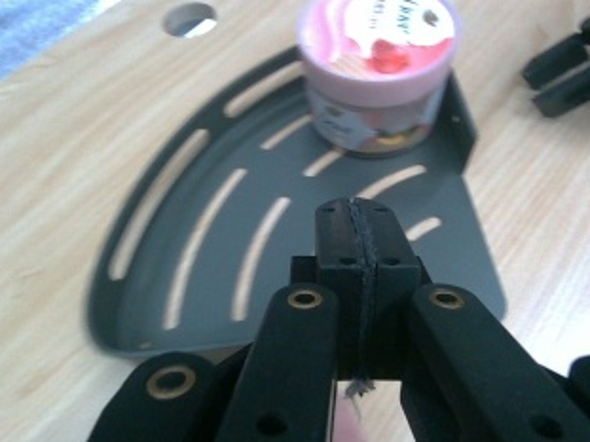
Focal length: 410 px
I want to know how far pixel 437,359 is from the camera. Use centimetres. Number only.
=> 6.3
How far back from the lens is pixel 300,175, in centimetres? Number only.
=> 28.5
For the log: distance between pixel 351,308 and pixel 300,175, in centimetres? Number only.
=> 20.6
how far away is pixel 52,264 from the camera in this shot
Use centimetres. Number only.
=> 27.4
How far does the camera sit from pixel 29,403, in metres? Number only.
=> 0.233
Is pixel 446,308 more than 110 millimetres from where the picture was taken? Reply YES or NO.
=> NO.
